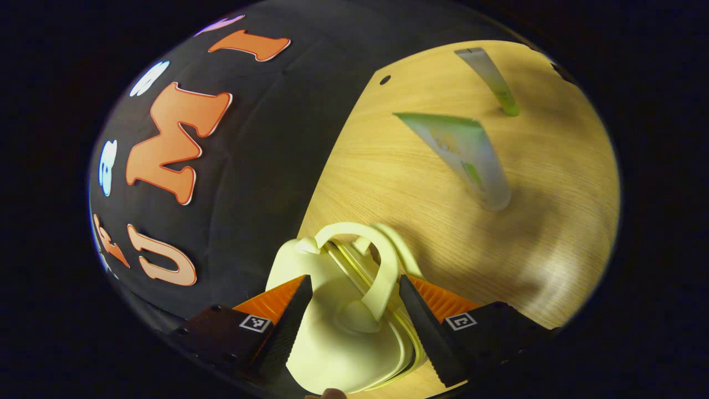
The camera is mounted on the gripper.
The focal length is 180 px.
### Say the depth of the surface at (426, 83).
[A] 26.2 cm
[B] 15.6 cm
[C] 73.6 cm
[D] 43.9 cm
A

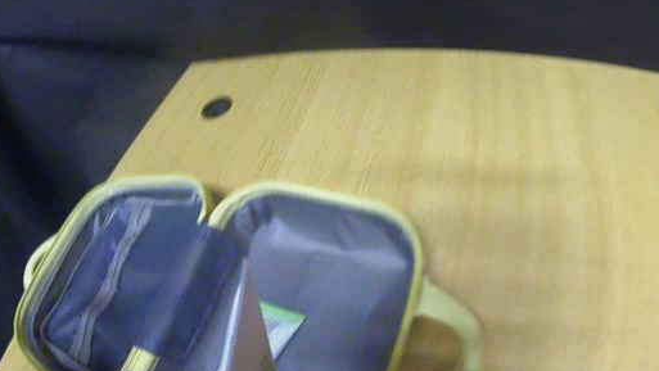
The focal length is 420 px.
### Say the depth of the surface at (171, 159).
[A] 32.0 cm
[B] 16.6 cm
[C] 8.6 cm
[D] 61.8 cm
D

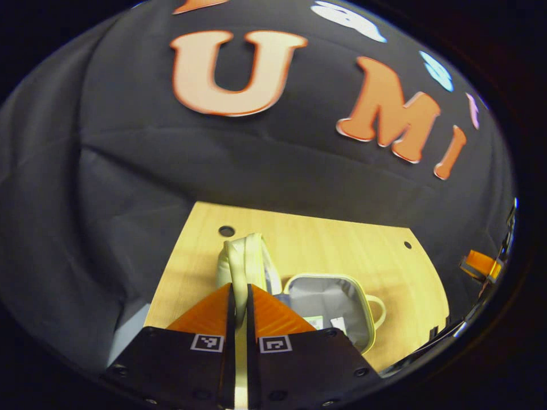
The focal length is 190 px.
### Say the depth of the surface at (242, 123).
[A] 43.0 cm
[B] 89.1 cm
A

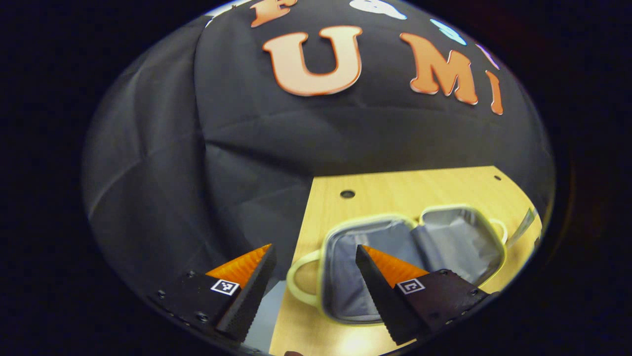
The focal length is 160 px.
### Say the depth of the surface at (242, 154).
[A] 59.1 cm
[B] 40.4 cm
A

